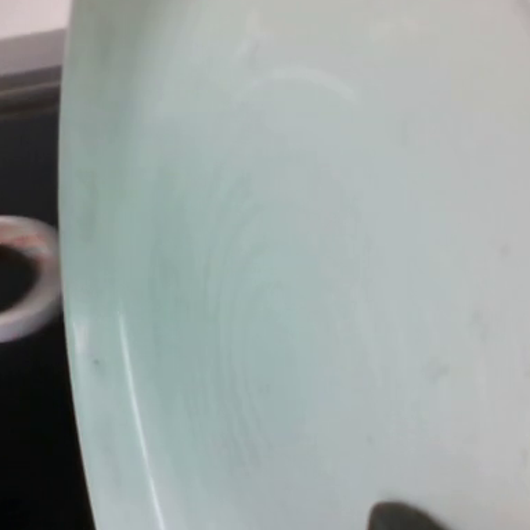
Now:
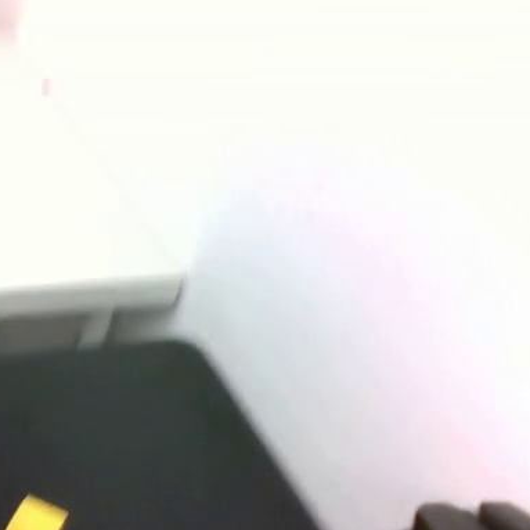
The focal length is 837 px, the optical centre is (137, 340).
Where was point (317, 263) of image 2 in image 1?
out of view
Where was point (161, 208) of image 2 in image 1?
out of view
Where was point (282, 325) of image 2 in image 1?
out of view
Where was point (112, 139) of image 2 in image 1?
out of view
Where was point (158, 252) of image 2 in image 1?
out of view
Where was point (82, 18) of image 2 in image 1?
out of view
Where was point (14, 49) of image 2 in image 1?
out of view
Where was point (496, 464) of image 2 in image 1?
out of view
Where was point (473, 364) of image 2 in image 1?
out of view
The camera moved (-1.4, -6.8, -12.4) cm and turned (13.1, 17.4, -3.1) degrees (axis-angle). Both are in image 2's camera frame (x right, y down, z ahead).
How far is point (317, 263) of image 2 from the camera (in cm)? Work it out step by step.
Match in image 1: out of view, so can't triangulate
Depth ≈ 75.3 cm
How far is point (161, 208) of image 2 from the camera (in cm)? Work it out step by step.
Match in image 1: out of view, so can't triangulate
Depth ≈ 99.4 cm
